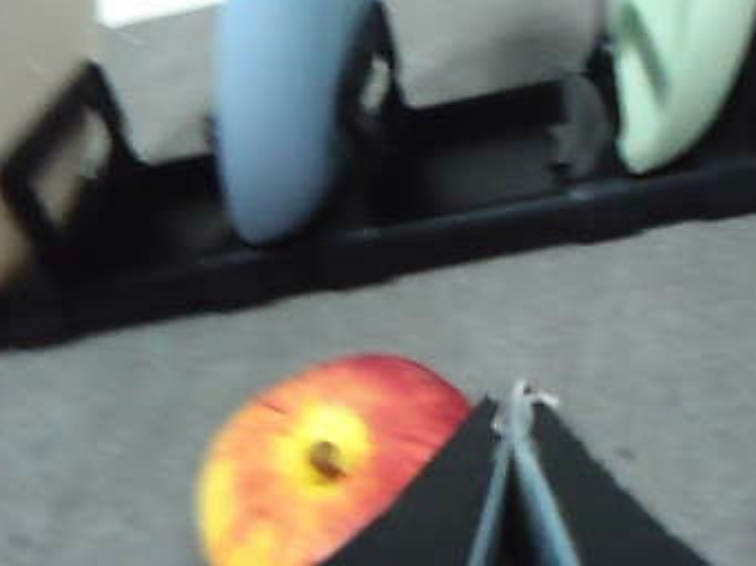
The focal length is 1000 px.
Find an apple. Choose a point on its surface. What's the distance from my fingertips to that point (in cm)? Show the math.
Where the fingertips would meet: at (521, 418), depth ≈ 13.4 cm
Apple: at (315, 456), depth ≈ 23.2 cm
Forward = object depth - fingertip depth = 23.2 - 13.4 = 9.8 cm
Right of the fingertips ≈ -4.8 cm
Down from the fingertips ≈ 2.8 cm
Total distance = √(forward² + right² + down²) = √(9.8² + (-4.8)² + 2.8²) = 11.3 cm
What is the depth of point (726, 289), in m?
0.344
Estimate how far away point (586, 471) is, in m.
0.107
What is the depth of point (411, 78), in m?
0.562
